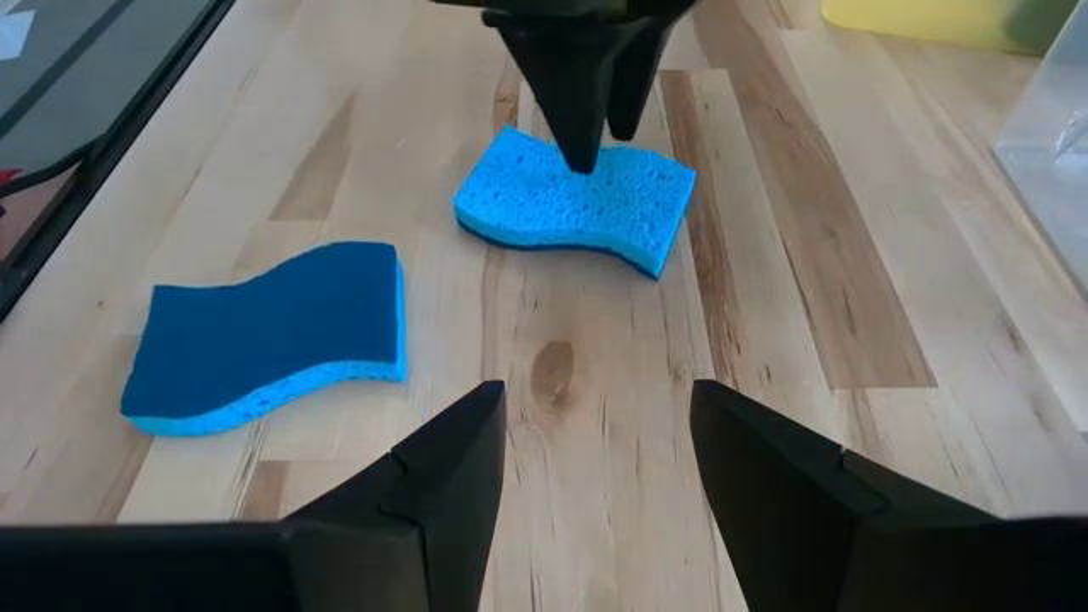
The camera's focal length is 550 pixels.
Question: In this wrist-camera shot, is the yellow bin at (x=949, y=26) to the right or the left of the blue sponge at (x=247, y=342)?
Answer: right

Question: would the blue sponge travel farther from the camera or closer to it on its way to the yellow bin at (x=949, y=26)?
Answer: farther

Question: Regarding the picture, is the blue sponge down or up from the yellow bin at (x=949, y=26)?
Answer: down

